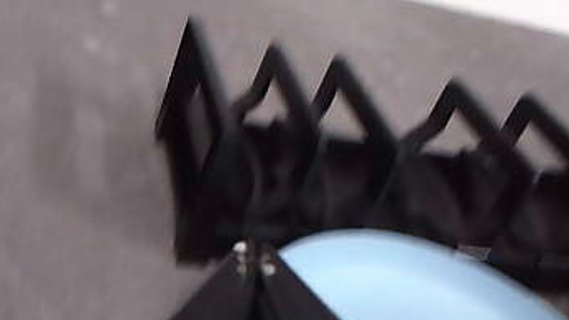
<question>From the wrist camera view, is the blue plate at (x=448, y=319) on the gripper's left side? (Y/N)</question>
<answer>N.</answer>
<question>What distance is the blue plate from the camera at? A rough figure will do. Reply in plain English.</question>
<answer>The depth of the blue plate is 395mm.</answer>
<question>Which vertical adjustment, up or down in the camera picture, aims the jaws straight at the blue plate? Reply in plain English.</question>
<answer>To face the blue plate head-on, the arm should shift in its camera frame down.</answer>
